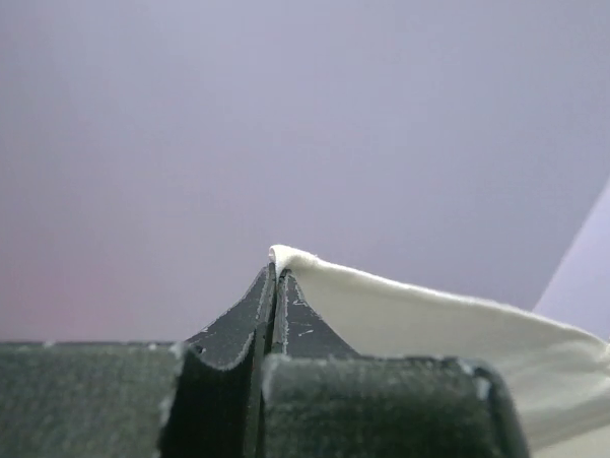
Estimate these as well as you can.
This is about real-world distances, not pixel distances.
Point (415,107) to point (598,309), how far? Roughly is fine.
60 cm.

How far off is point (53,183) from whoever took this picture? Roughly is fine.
60 cm.

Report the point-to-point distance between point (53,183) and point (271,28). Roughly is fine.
41 cm.

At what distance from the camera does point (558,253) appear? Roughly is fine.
94 cm.

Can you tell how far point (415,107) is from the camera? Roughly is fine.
71 cm.

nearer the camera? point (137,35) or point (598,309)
Point (137,35).

